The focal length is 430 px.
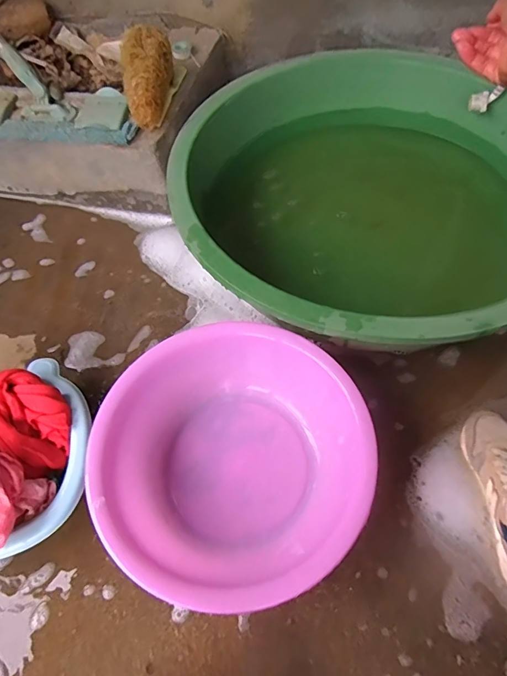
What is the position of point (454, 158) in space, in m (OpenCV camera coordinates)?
(0.443, -0.394, 0.956)

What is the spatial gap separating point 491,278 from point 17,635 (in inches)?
37.65

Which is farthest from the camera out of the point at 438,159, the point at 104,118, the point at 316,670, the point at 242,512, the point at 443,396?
the point at 438,159

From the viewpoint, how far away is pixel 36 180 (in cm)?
100.5

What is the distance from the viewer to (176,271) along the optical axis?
90.9 centimetres

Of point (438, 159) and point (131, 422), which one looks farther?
point (438, 159)

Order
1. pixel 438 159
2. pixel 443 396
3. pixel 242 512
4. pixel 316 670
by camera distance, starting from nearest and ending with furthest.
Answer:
pixel 316 670
pixel 242 512
pixel 443 396
pixel 438 159

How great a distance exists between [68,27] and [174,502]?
1.20 meters

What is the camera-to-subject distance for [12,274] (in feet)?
3.08

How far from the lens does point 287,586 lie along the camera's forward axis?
1.665 feet

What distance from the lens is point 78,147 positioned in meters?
0.86

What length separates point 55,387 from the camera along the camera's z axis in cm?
68.5

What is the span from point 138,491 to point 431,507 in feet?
1.41

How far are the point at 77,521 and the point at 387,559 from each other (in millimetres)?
471

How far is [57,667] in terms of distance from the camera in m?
0.57

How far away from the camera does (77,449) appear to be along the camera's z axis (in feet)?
2.11

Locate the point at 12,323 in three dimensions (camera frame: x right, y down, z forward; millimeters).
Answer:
(-482, -29, 869)

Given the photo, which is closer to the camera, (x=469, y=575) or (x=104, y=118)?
(x=469, y=575)

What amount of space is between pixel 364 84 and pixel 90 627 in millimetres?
1141

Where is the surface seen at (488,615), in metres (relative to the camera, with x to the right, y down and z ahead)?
(0.312, 0.369, 0.578)

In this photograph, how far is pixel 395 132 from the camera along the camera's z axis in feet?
3.29

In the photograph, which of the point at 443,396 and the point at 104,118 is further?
the point at 104,118

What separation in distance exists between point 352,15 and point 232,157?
0.42 metres
